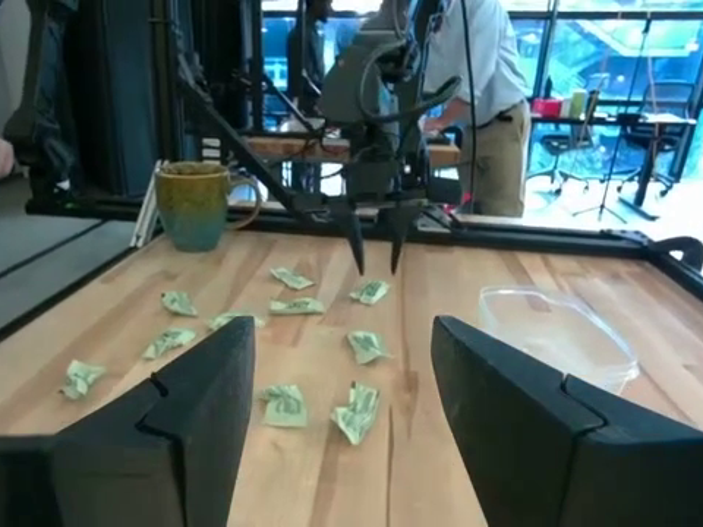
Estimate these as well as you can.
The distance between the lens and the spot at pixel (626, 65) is 4.13 metres.
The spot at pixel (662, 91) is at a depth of 4.18 metres.
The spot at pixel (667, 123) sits 3.97 metres from the camera.
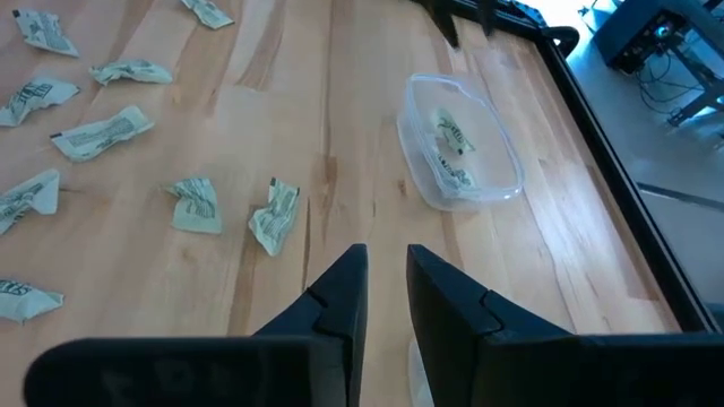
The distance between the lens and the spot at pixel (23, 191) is 0.22 metres.
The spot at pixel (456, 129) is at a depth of 0.38 metres.
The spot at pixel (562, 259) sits 0.35 metres from the camera.
